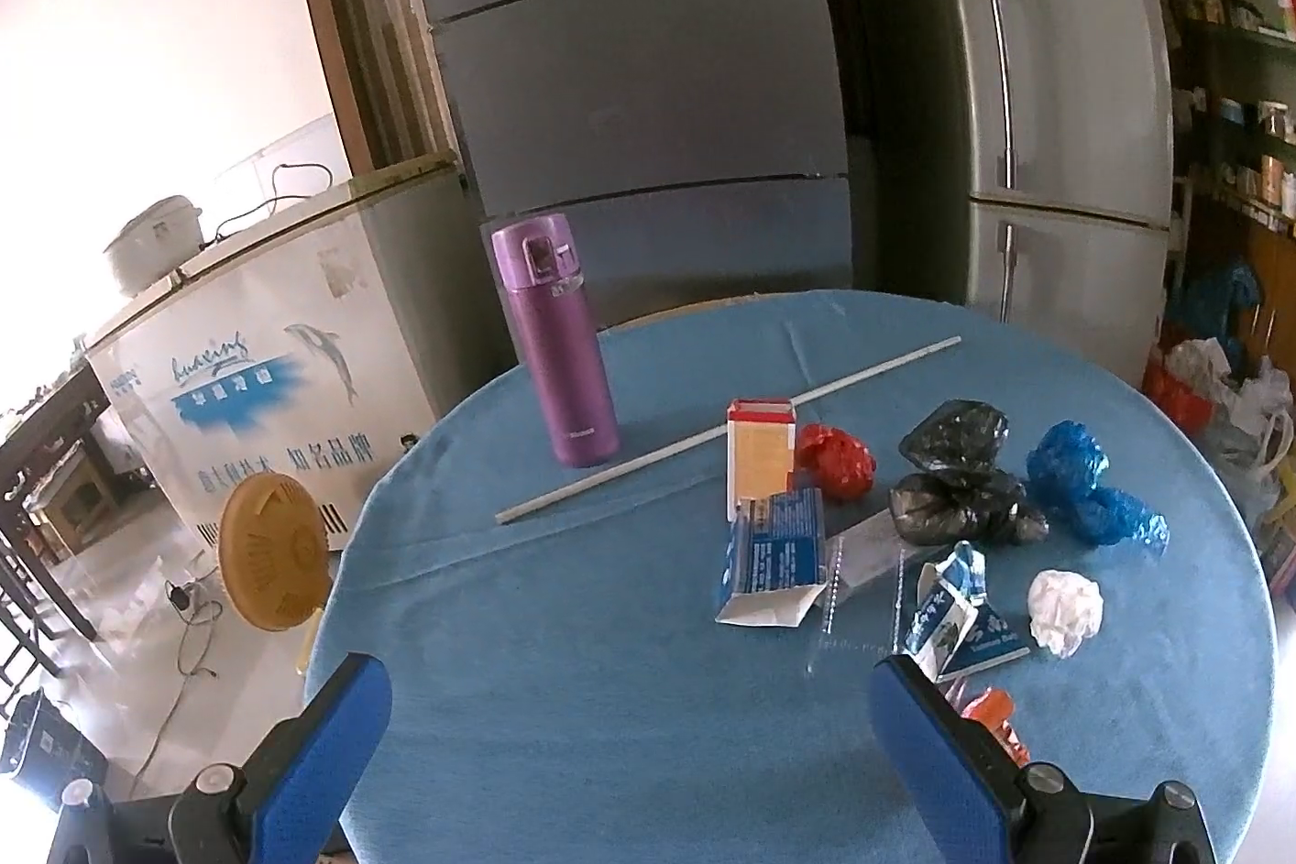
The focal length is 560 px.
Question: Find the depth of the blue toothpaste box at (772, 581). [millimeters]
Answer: Looks like 325 millimeters.

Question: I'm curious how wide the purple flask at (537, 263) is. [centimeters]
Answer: 6.0 centimeters or so.

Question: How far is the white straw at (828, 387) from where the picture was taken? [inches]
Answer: It's roughly 21.3 inches from the lens.

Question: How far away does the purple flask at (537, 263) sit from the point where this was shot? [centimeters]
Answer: Roughly 38.9 centimeters from the viewpoint.

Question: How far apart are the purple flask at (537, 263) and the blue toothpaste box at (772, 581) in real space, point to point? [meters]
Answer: Roughly 0.278 meters in a straight line.

